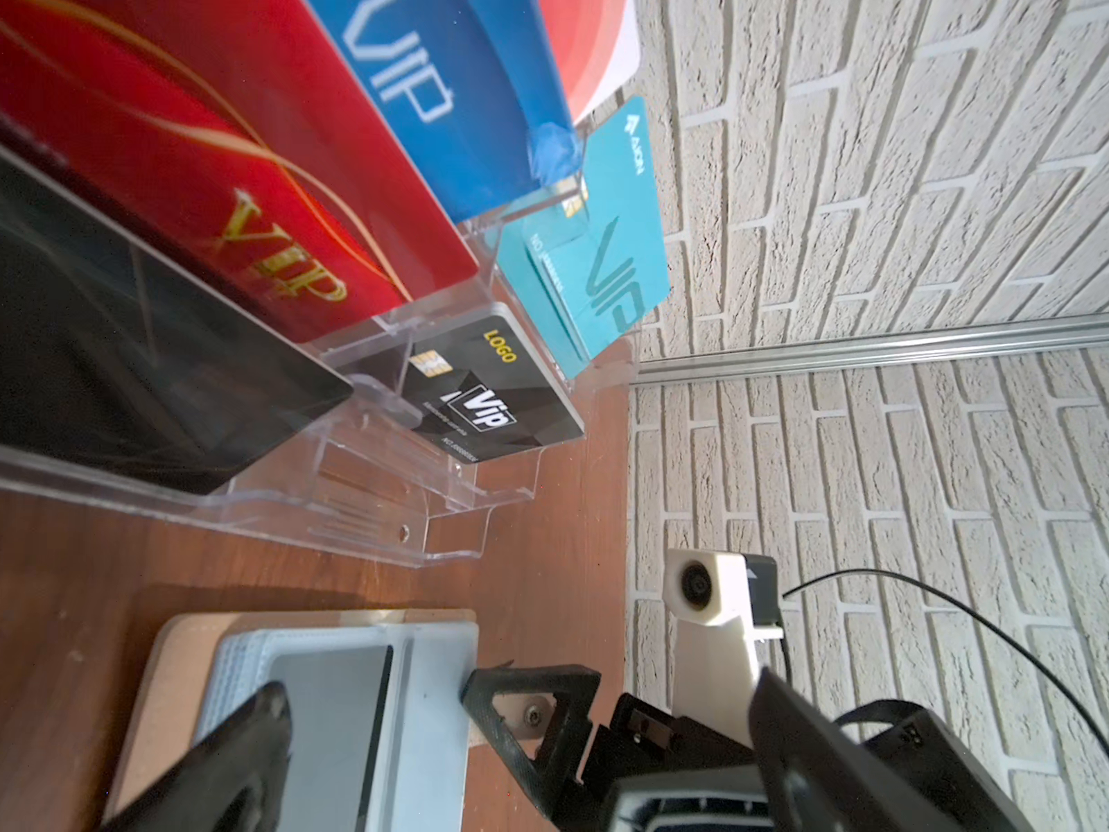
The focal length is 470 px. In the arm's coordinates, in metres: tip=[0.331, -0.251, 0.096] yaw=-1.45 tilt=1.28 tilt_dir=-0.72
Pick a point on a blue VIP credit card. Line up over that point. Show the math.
Blue VIP credit card: at (583, 264)
Where the gripper would land: (254, 671)
Offset right in the picture ≈ 0.043 m
Offset up in the picture ≈ 0.115 m
Picture right, in the arm's axes = (cos(yaw), sin(yaw)) = (cos(-1.45), sin(-1.45)) = (0.121, -0.993)
Picture up, in the arm's axes = (-sin(yaw), cos(yaw)) = (0.993, 0.121)
Move = offset right × picture right + offset up × picture up = 0.043 × (0.121, -0.993) + 0.115 × (0.993, 0.121) = (0.119, -0.029) m
Target = tip + move = (0.331, -0.251) + (0.119, -0.029) = (0.450, -0.280) m
Distance to move = √(0.119² + (-0.029)²) = 0.122 m
Lined up to begin with (within 0.02 m)? 0.122 ≥ 0.02, so no
